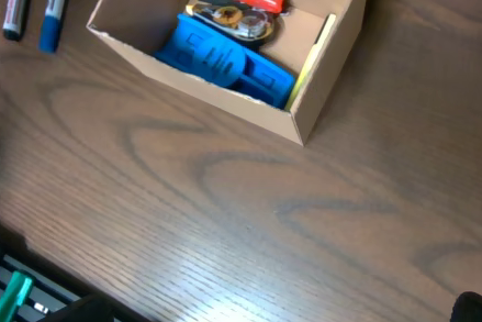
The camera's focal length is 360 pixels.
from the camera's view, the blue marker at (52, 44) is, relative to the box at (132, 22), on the left.
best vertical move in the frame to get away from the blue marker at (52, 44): down
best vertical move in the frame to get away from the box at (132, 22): down
